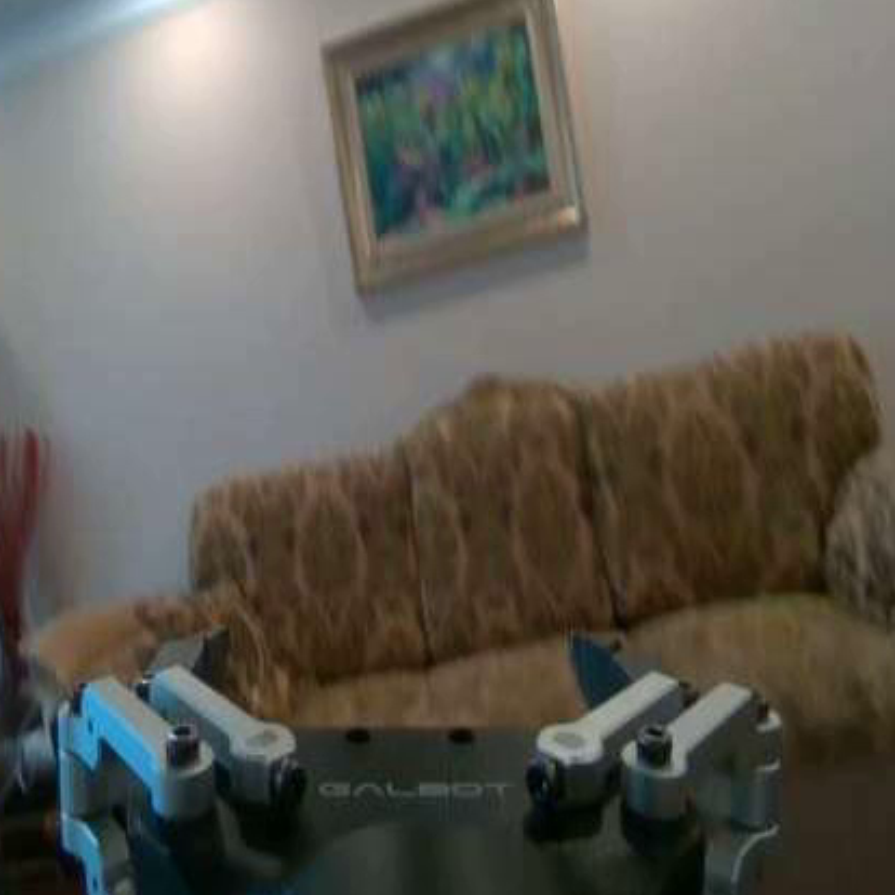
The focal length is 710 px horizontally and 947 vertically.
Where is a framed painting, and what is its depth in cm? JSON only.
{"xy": [448, 94], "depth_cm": 237.4}
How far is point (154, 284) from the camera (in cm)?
262.5
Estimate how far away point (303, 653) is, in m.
2.105
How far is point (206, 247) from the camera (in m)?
2.577
